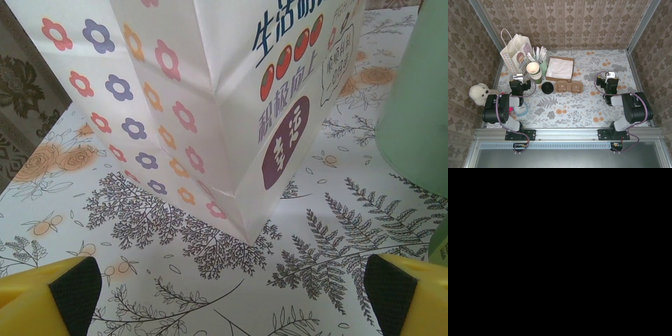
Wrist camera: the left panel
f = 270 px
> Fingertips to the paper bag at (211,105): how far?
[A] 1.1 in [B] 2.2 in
[B]
